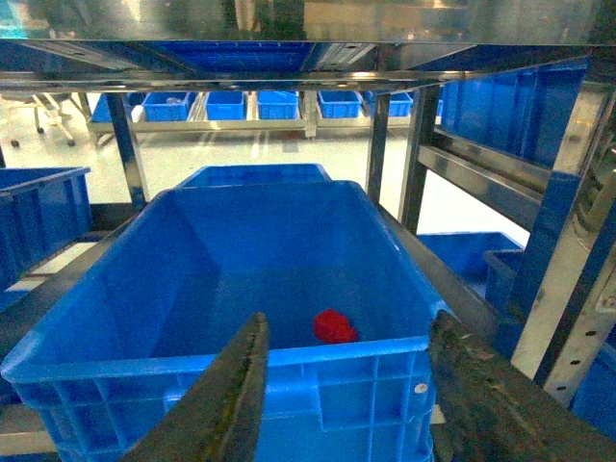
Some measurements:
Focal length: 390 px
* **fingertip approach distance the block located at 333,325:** 31 centimeters
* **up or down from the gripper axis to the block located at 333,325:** down
